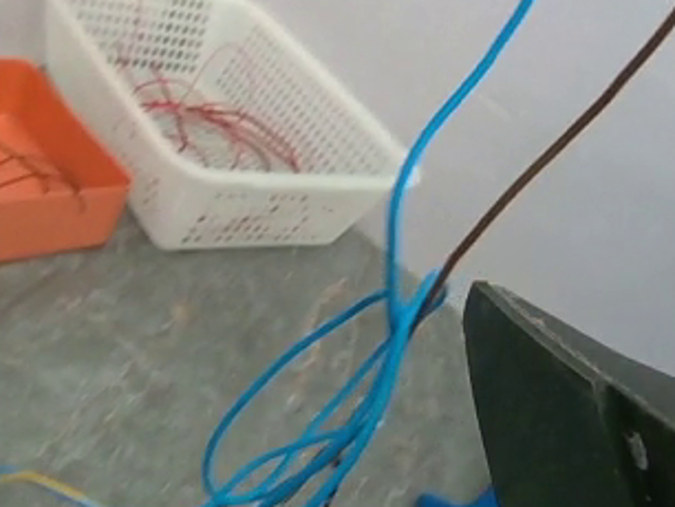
Input: Tell me the distance from the viewpoint to the spot at pixel <618, 382>. Report lengths in centimetres.
Output: 10.5
Input: Say how far the spot at pixel <40, 448> is from the spot at pixel <219, 309>. Report lengths in centimetres.
Output: 20.4
Input: Which one's further back, the spot at pixel <252, 466> or the spot at pixel <556, 69>?
Output: spot at pixel <556, 69>
Input: How much deeper does the spot at pixel <219, 309> sit in the image than the spot at pixel <40, 448>? Report lengths in centimetres.
Output: 17.4
Input: How far is the spot at pixel <58, 131> located from the spot at pixel <252, 466>? Report lengths in centimetres.
Output: 32.3
Input: Report the point-to-point distance between the spot at pixel <338, 320> and the spot at pixel <618, 382>. Report lengths in centimetres.
Output: 60.1
Input: From where this photo was taken, how far away is the spot at pixel <58, 131>? Report lengths in centimetres.
Output: 68.5
